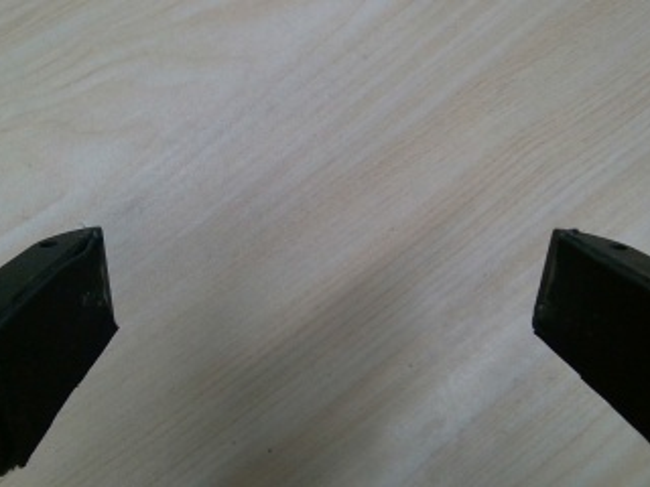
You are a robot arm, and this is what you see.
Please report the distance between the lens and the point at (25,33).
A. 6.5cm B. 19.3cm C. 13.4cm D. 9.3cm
C
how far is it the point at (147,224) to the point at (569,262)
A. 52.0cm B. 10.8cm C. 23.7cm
B
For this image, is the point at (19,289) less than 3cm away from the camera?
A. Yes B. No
B
